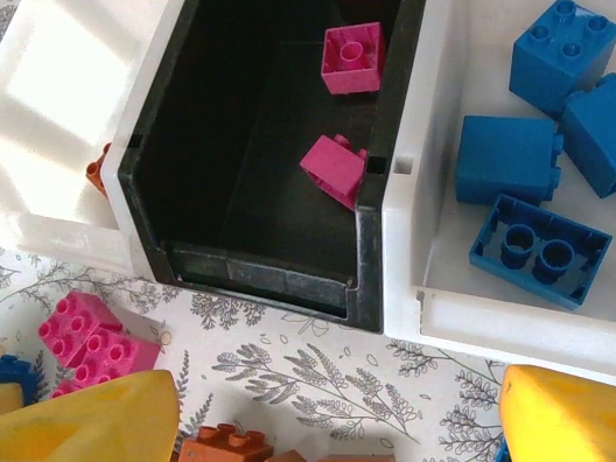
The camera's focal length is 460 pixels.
Checking: how far is the spot at (2, 343) from my camera right now, in cm? Answer in a sentence. From the viewpoint of this photo, the spot at (2, 343) is 30.4 centimeters away.
Along the optical axis, what's the offset from the spot at (573, 46) to the spot at (267, 352), in cm? Answer in a sentence. With the spot at (573, 46) set to zero depth, the spot at (267, 352) sits at 5.2 centimeters.
How far from the spot at (573, 46) is the spot at (267, 352), in cm? Answer in a sentence. distance from the spot at (267, 352) to the spot at (573, 46) is roughly 20.5 centimeters
Which is more close to camera, the spot at (172, 383) or the spot at (92, 110)? Answer in a sentence. Of the spot at (172, 383) and the spot at (92, 110), the shallower in depth is the spot at (172, 383).
